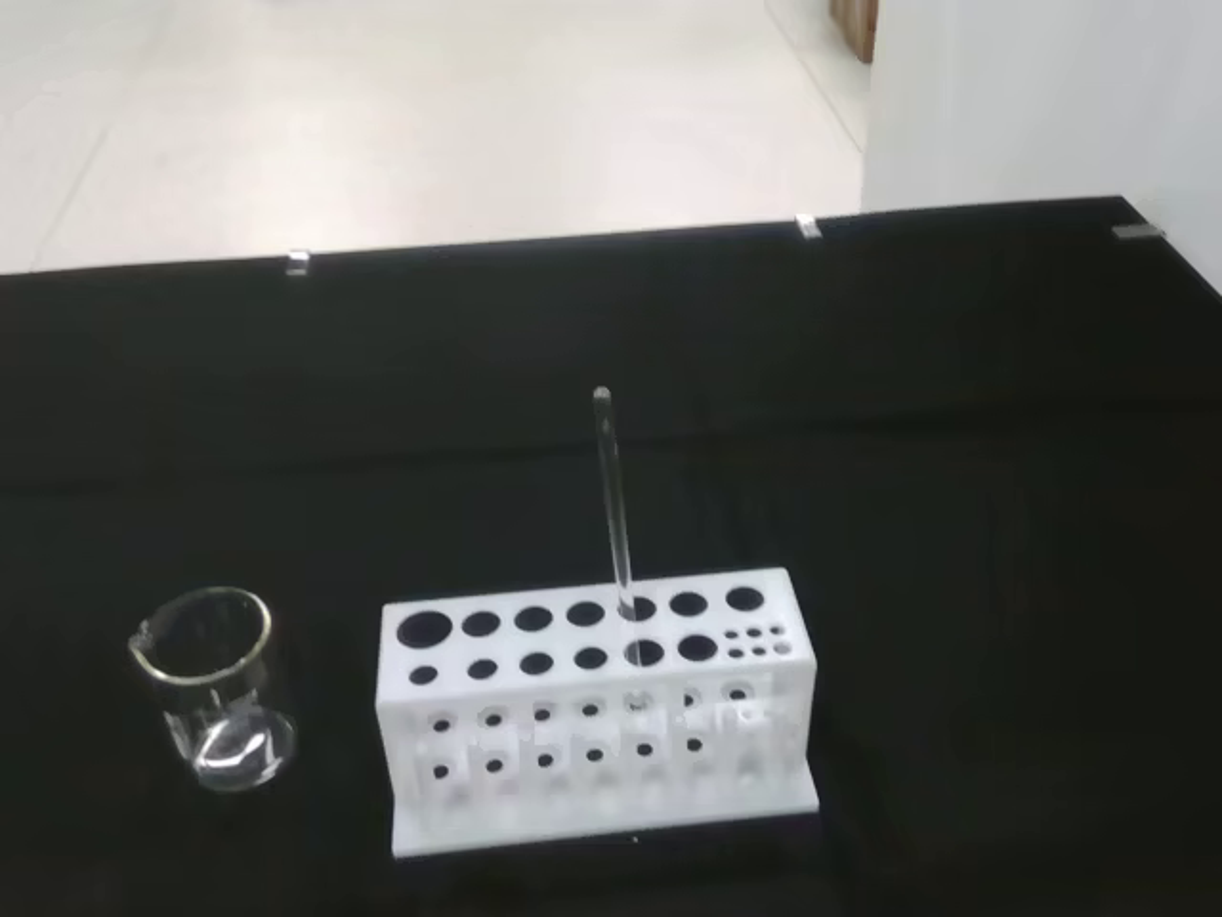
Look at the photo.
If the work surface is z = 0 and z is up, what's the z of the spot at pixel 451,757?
Its height is 4.3 centimetres.
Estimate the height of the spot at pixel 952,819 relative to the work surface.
Its height is 0.0 centimetres.
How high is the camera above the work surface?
The camera is at 55.3 centimetres.
